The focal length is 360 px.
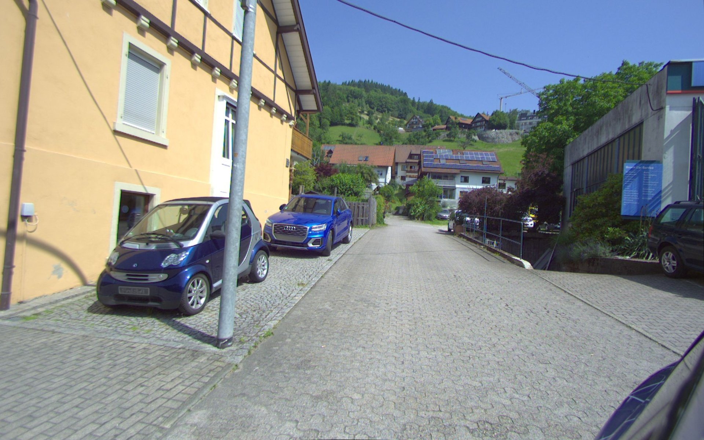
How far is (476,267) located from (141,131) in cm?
772

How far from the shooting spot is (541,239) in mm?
19533

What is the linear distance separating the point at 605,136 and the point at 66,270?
57.1 ft

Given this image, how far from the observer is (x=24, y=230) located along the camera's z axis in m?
5.41

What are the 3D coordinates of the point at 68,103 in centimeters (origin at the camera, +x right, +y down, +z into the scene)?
(-457, -176, 597)

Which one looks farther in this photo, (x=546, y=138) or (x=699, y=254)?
(x=546, y=138)

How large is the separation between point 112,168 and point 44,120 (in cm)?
129

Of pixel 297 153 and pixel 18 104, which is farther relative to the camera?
pixel 297 153

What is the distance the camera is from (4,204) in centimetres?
515

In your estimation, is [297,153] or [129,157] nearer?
[129,157]

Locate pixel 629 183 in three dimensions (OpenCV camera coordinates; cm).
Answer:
(782, -87, 1010)

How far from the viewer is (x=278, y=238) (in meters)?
9.03

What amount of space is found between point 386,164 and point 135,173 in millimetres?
69567

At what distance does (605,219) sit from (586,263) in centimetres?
143

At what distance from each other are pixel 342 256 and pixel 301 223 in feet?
4.94

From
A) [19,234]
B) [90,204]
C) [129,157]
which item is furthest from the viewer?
[129,157]

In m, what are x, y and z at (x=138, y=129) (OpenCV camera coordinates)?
(-4.14, -1.64, 7.23)

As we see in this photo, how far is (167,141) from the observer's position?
26.1 feet

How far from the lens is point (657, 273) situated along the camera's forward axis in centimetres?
781

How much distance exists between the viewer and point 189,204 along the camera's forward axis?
5644 mm

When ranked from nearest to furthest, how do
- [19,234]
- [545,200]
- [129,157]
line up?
1. [19,234]
2. [129,157]
3. [545,200]

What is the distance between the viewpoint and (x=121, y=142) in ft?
22.7

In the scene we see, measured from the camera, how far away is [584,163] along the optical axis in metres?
16.9
